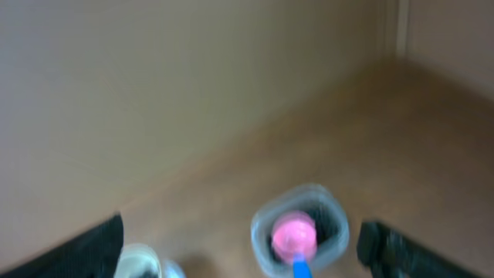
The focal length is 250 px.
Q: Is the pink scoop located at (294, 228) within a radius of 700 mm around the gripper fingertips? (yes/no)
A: yes
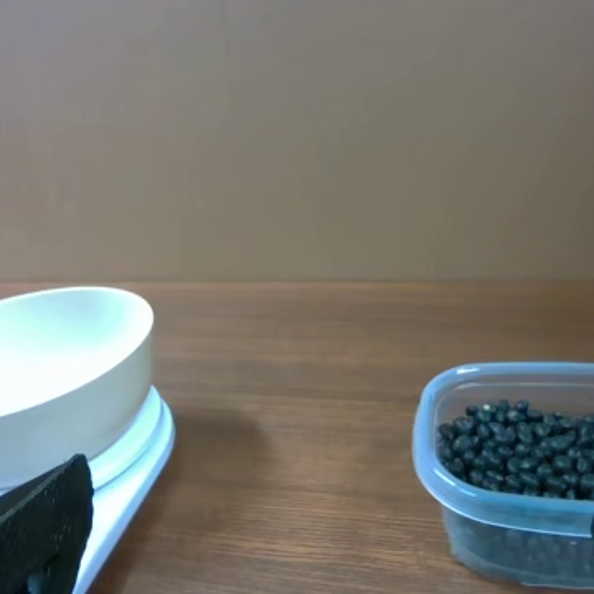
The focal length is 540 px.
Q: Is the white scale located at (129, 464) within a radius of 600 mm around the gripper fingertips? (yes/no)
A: yes
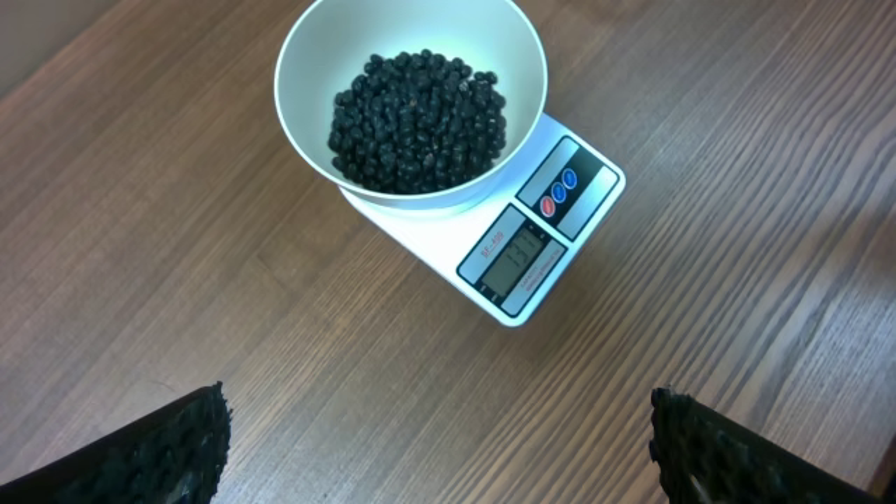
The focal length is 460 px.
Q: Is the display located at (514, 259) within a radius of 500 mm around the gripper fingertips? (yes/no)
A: yes
